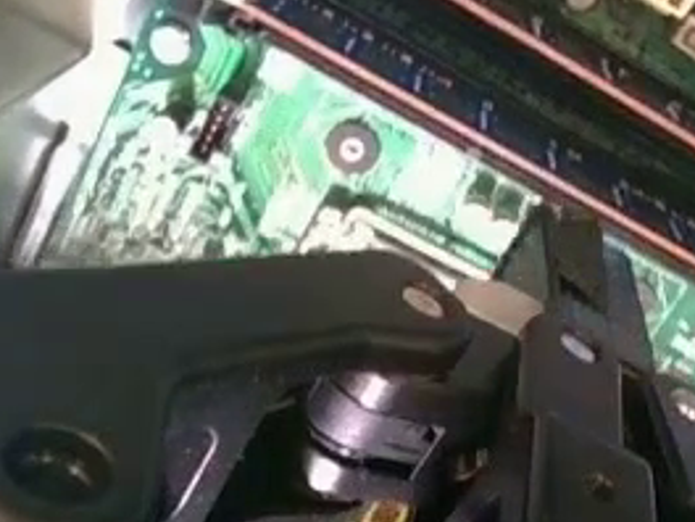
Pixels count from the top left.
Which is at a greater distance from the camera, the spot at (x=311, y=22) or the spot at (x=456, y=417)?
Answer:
the spot at (x=311, y=22)
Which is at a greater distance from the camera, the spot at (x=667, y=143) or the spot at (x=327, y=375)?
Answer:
the spot at (x=667, y=143)
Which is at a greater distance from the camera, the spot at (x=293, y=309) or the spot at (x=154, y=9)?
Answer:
the spot at (x=154, y=9)
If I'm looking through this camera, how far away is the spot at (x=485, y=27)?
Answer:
0.210 m
